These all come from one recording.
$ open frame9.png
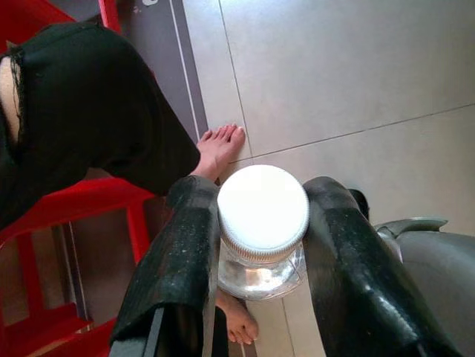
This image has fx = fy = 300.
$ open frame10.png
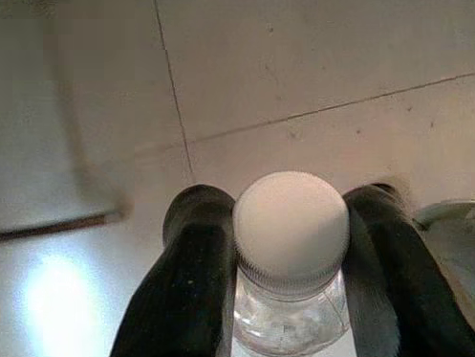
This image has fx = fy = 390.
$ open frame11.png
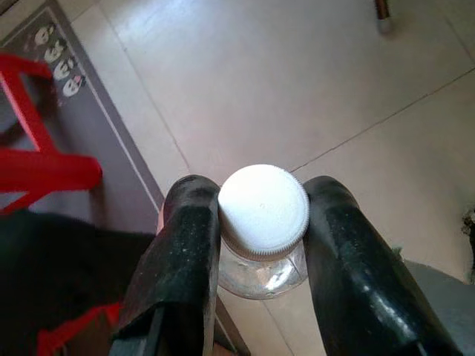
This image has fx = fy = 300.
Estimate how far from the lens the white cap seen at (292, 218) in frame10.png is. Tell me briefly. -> Somewhere near 3.3 in.
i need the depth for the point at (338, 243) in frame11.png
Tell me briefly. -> 2.5 in from the camera.
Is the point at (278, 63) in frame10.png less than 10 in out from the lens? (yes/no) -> No.
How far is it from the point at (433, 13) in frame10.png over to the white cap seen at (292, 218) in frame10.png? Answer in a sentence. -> I get 24.4 in.
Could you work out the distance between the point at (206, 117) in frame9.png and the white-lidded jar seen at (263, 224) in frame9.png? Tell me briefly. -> About 25.9 in apart.
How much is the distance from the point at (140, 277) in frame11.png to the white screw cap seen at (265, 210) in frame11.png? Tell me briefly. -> 1.5 in
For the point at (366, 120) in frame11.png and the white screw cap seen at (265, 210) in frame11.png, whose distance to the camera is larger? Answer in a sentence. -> The more distant is the point at (366, 120) in frame11.png.
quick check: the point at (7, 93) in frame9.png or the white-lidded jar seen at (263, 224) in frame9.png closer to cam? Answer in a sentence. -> The nearer one is the white-lidded jar seen at (263, 224) in frame9.png.
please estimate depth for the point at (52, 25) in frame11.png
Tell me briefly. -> 30.5 in or so.
